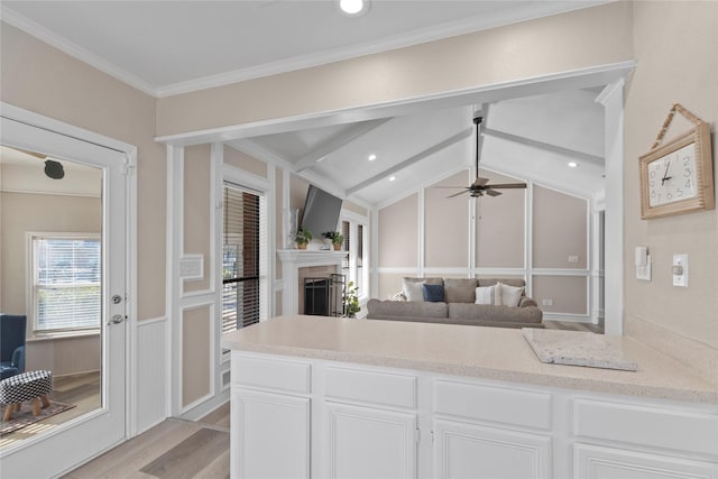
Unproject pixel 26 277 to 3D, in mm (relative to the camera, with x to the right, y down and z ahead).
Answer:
(-1775, 204, 1898)

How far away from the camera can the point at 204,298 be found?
301 cm

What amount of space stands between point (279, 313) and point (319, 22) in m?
3.15

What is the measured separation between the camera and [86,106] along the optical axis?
2.16m

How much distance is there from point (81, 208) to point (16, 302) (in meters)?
0.61

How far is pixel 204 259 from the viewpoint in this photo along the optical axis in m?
3.00

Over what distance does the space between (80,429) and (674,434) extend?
2882 millimetres

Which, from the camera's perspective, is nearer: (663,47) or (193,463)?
(663,47)

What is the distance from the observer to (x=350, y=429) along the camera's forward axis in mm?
1485

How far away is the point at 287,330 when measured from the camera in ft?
6.17

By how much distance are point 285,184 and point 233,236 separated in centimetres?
102

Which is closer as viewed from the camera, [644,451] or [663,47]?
[644,451]

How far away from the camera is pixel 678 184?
4.18ft

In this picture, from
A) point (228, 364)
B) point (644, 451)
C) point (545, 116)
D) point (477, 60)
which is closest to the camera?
point (644, 451)

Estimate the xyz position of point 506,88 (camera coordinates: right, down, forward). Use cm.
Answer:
(74, -76, 179)

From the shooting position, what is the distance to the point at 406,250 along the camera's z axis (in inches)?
329

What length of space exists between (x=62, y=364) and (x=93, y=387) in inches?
10.1

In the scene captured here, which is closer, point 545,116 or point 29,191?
point 29,191

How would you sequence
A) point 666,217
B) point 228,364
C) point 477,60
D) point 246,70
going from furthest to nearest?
1. point 228,364
2. point 246,70
3. point 477,60
4. point 666,217

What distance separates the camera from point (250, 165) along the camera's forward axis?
363 cm

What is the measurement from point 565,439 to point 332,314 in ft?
14.3

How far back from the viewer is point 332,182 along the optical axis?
19.0 ft

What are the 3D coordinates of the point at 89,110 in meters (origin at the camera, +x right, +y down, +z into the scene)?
(-1.65, -0.79, 2.18)
